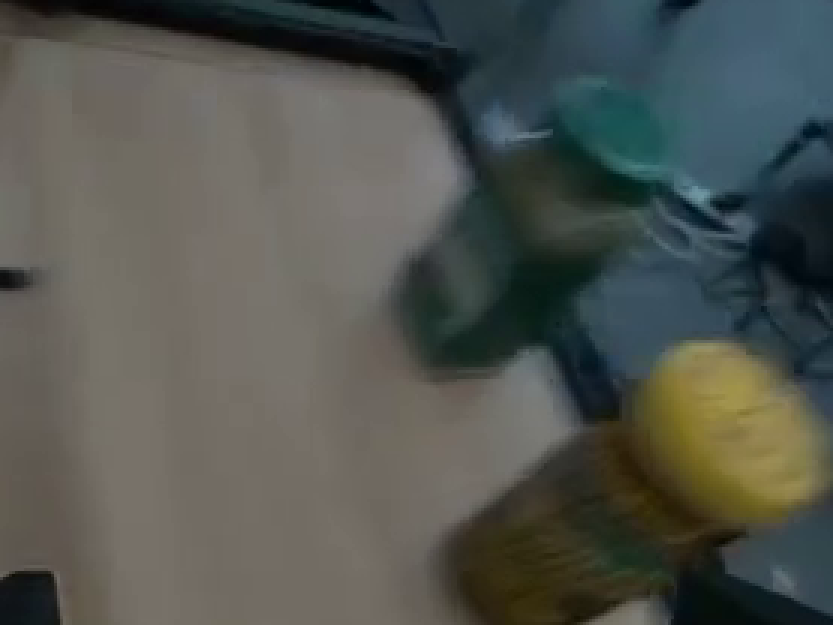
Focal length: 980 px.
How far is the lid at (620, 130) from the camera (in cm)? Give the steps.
True size ≈ 3.7 cm
Opposite edges: (558, 100), (665, 153)
Size in the image = sqrt((665 - 558)^2 + (153 - 100)^2) = 119 px
Depth = focal length * true size / size in the image = 980 * 3.7 / 119 = 30.5 cm
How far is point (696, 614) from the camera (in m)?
0.102
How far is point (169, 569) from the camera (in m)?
0.284
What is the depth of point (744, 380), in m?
0.252
